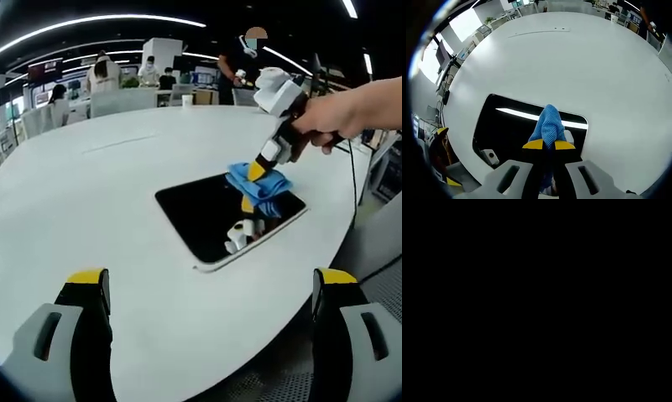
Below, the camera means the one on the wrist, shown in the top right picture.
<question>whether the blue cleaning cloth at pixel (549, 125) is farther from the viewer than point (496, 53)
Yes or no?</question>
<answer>no</answer>
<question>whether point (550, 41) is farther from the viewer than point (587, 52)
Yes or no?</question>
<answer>yes</answer>
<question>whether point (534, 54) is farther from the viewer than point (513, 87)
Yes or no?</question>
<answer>yes</answer>
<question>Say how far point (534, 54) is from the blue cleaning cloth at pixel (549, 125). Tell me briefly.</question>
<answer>I get 198 mm.</answer>
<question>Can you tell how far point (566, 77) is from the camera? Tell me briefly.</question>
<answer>Depth: 171 mm.</answer>
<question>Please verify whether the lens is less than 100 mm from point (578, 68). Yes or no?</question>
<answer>no</answer>
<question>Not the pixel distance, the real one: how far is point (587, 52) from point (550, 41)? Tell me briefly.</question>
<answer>Somewhere around 123 mm.</answer>
